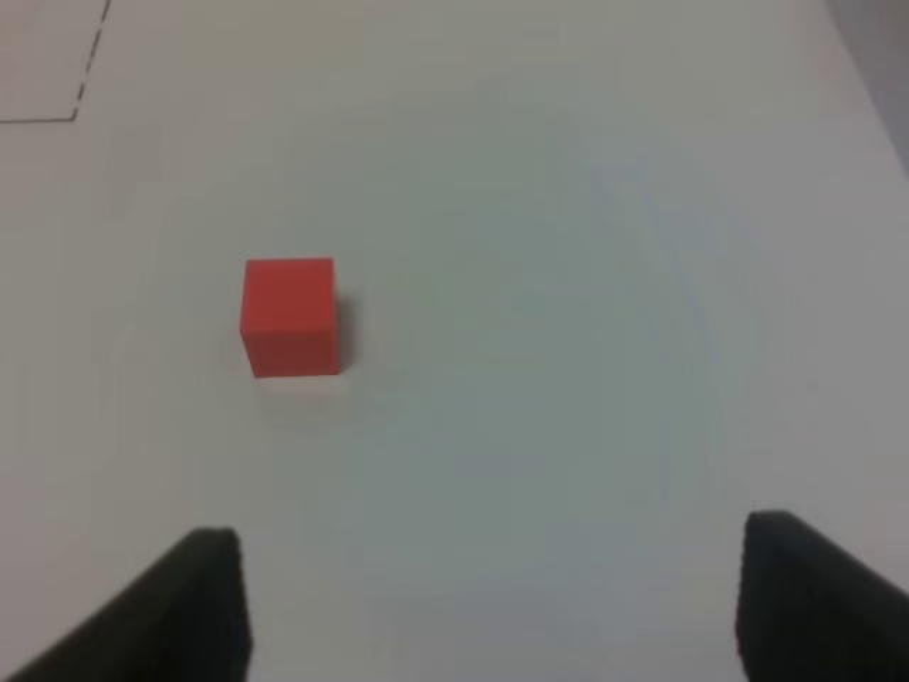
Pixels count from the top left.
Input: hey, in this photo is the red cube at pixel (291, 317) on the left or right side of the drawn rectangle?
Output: right
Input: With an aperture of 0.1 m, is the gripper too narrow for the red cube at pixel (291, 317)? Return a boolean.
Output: false
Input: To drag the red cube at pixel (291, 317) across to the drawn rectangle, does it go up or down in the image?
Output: up
